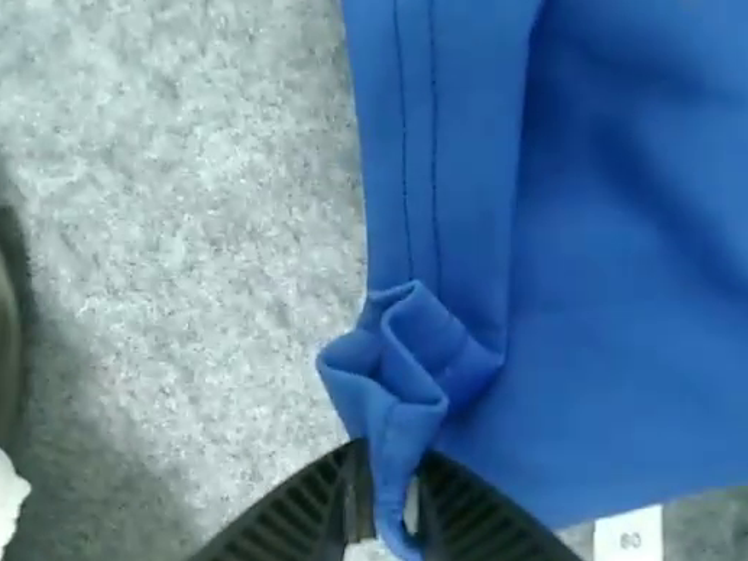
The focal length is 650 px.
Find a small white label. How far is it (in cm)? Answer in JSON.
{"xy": [628, 542], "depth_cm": 20.1}
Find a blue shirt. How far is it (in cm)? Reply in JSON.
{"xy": [643, 217], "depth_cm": 15.8}
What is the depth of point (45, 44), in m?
0.154
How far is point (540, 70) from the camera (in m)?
0.147
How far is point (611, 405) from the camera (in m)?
0.162
